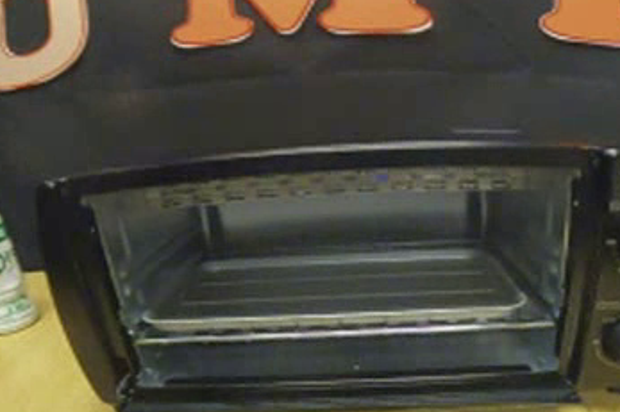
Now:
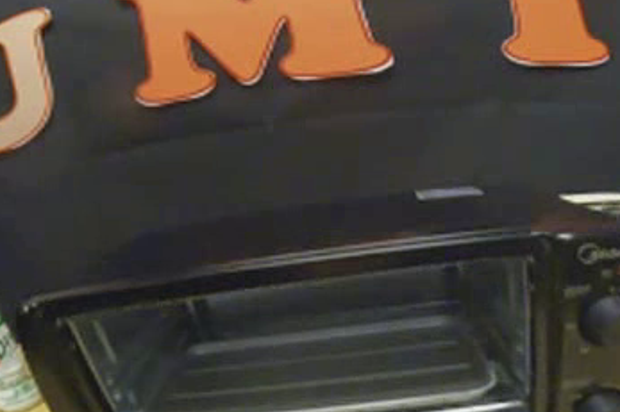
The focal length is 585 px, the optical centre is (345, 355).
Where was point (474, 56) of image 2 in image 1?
[511, 26]
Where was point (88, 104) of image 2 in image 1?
[121, 43]
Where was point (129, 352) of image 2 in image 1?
[142, 254]
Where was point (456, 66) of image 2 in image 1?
[493, 35]
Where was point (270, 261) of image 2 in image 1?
[311, 149]
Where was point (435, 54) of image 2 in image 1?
[473, 21]
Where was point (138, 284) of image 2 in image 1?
[168, 165]
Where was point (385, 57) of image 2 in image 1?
[424, 20]
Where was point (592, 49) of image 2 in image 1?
out of view
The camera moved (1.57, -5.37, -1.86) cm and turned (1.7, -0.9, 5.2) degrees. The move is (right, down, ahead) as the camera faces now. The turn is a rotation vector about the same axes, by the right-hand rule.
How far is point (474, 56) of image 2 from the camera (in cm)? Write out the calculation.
Match in image 1: (511, 26)
Lens distortion: too large to triangulate
Depth ≈ 76.6 cm
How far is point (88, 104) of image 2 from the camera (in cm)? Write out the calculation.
Match in image 1: (121, 43)
Lens distortion: too large to triangulate
Depth ≈ 82.1 cm
